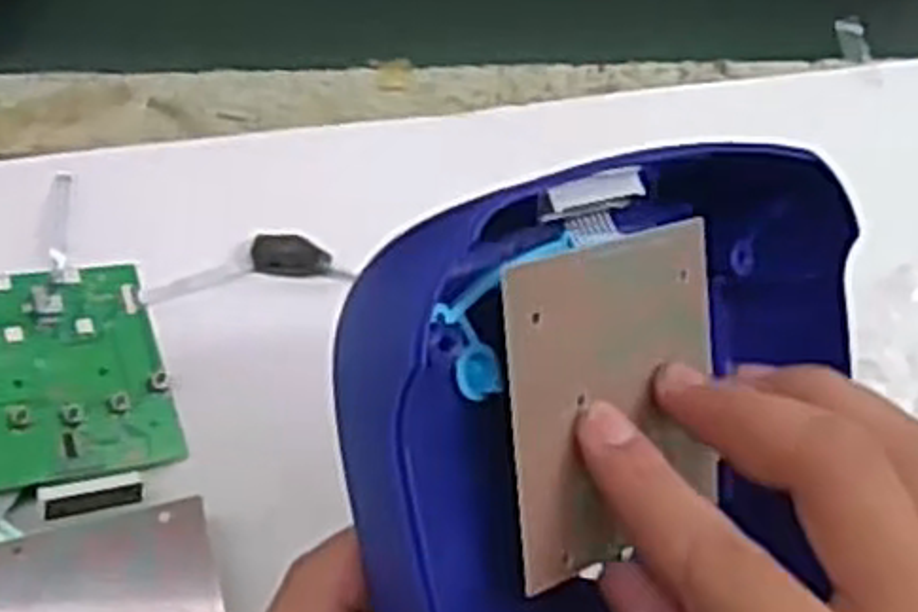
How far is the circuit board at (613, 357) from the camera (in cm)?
32.8
